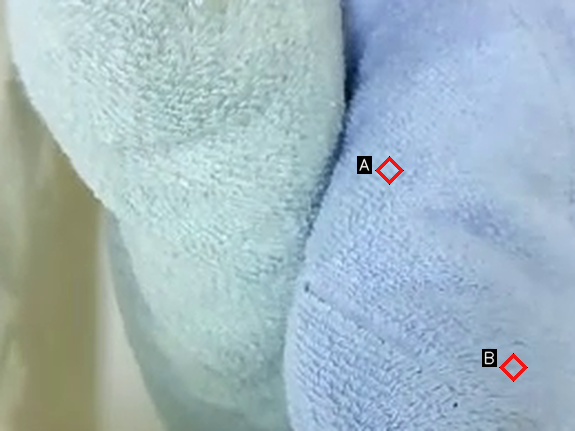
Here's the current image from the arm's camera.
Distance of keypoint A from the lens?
Looks like 155 mm.
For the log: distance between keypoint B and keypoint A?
I get 45 mm.
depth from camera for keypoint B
I'd say 137 mm.
